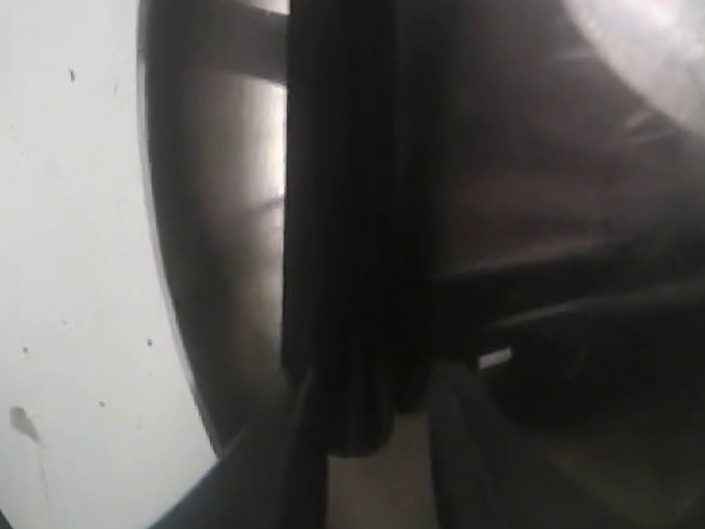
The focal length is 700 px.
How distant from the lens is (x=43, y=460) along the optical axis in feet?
0.843

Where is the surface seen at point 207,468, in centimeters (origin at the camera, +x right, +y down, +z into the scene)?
(-4.0, 5.7, 19.8)

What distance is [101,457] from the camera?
0.232m

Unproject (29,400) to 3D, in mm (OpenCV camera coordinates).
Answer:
(-115, 48, 253)

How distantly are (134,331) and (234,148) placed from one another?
0.243 feet

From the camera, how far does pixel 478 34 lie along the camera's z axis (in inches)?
4.67

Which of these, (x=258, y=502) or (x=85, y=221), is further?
(x=85, y=221)

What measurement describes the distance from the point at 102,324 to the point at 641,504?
159 mm

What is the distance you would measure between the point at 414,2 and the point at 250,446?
82 mm

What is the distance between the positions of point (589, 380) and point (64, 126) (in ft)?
0.532

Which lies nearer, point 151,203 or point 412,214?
point 412,214

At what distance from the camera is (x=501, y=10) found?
0.378 feet

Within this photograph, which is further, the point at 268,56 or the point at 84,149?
the point at 84,149

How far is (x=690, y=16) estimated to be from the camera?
0.099m

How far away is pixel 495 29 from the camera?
0.382 feet

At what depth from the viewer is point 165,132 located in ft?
0.568

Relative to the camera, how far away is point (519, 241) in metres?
0.123
